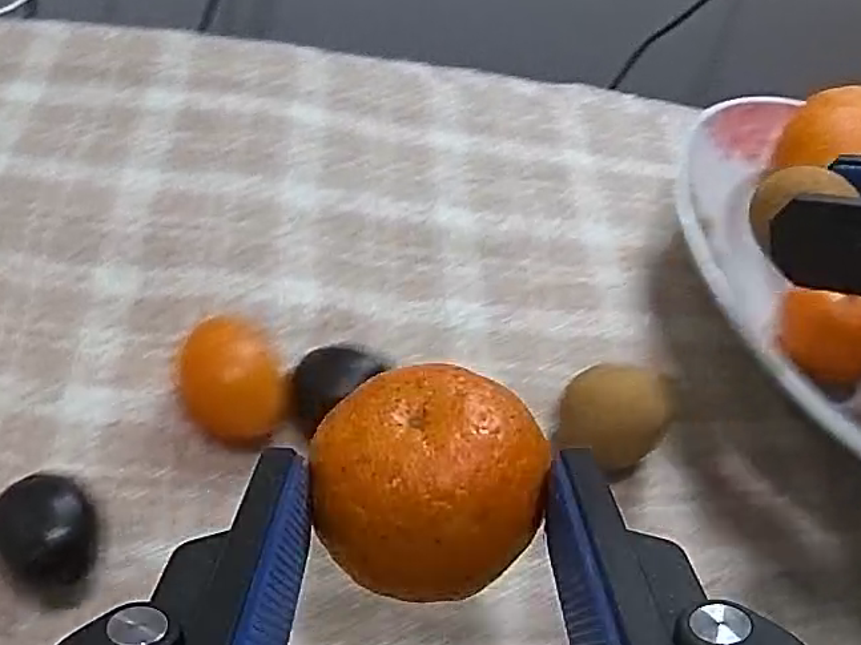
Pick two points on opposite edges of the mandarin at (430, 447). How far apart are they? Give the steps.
True size ≈ 3.7 cm
Edge pixels: (426, 363), (438, 602)
Size in the image = √((438 − 426)² + (602 − 363)²) = 239 px
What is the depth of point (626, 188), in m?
0.285
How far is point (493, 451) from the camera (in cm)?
11.5
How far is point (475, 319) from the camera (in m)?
0.226
